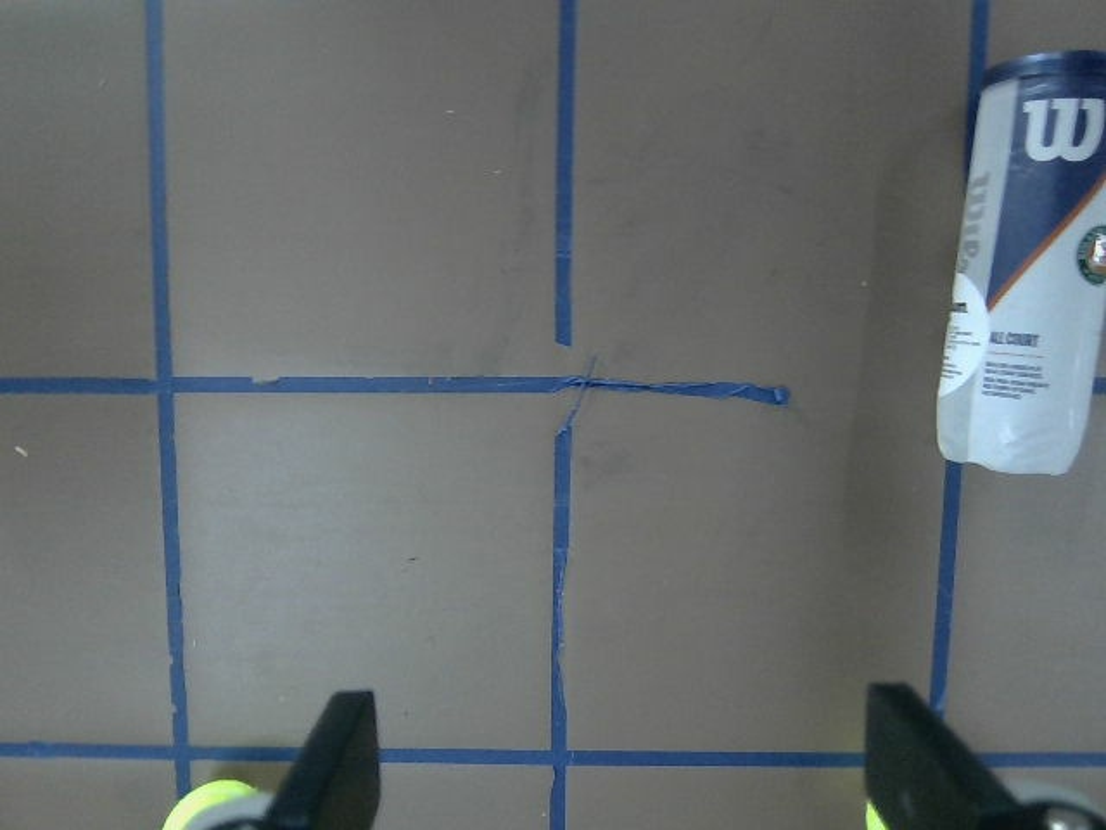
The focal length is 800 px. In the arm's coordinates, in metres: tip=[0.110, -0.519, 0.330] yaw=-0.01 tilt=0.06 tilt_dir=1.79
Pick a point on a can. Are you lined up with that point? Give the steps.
Can: pixel (1015, 388)
Going straight down, the gripper lands at: (588, 485)
Offset right in the picture: about 0.222 m
Offset up in the picture: about 0.055 m
Picture right, in the arm's axes = (cos(yaw), sin(yaw)) = (cos(-0.01), sin(-0.01)) = (1.000, -0.010)
Picture up, in the arm's axes = (-sin(yaw), cos(yaw)) = (0.010, 1.000)
Move = offset right * picture right + offset up * picture up = 0.222 * (1.000, -0.010) + 0.055 * (0.010, 1.000) = (0.223, 0.053) m
Goal = tip + move = (0.110, -0.519) + (0.223, 0.053) = (0.333, -0.466) m
Length of the move = sqrt(0.223^2 + 0.053^2) = 0.229 m
Lined up (within 0.02 m)? 0.229 >= 0.02, so no
